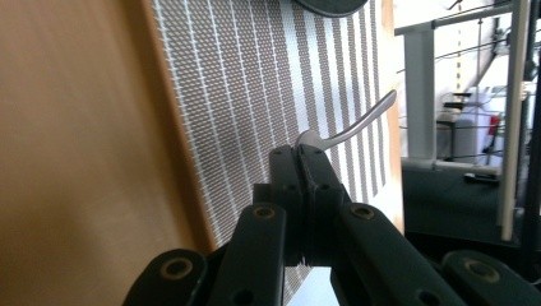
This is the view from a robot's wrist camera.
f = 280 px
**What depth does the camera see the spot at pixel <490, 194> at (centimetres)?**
Estimated at 117.9 cm.

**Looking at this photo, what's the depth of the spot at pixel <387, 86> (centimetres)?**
26.7 cm, roughly.

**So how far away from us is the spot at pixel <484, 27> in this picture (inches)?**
Approximately 83.7 in.

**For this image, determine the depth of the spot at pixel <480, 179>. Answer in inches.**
It's roughly 49.4 in from the lens.

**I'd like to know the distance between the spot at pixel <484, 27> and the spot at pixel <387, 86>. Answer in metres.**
Roughly 2.579 m in a straight line.

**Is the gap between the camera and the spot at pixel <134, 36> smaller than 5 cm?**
nope

